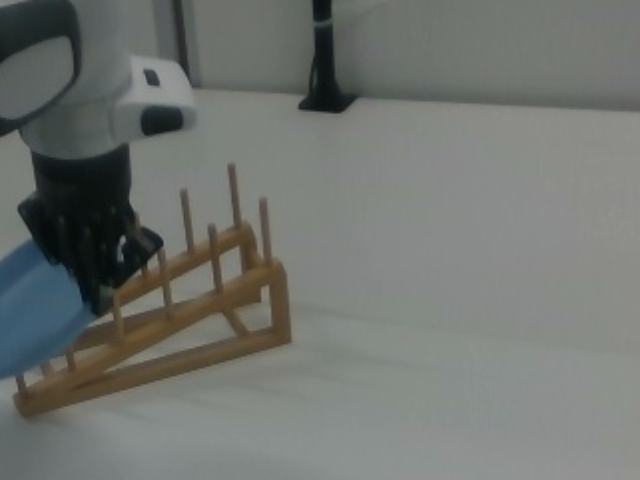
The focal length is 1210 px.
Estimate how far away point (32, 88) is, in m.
0.768
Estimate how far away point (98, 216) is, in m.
0.932
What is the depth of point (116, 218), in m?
0.924
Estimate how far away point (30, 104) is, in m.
0.773
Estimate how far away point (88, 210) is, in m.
0.907
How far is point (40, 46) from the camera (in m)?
0.754
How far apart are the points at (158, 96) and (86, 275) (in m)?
0.191
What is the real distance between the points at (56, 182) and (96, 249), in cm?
7.9
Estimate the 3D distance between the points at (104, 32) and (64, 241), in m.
0.206
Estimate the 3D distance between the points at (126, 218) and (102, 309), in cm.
10.5
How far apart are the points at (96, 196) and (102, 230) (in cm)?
4.4
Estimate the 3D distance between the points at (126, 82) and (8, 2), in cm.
13.1
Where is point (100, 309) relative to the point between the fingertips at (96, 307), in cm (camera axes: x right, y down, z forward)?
0.4, 0.2, -1.2
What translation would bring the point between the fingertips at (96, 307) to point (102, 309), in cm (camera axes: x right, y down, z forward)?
0.6, 0.2, -1.4
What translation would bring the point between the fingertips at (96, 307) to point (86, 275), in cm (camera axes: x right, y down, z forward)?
-0.7, -2.5, -2.7
